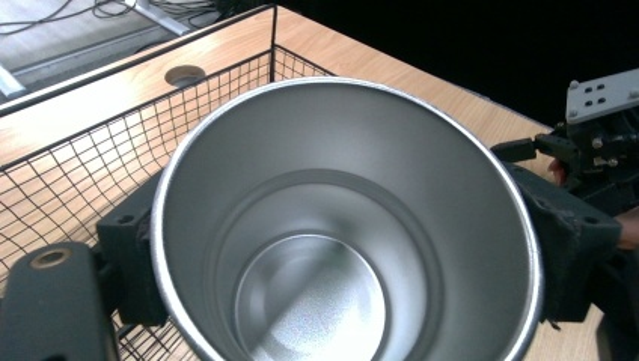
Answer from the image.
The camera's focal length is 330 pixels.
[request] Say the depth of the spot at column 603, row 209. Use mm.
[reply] 247
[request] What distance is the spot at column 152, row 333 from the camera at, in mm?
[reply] 214
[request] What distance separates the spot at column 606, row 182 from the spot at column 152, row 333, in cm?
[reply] 34.1
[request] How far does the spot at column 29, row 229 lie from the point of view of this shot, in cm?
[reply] 26.5
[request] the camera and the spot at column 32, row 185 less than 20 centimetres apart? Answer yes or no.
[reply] no
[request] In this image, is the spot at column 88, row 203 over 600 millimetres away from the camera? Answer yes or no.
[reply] no
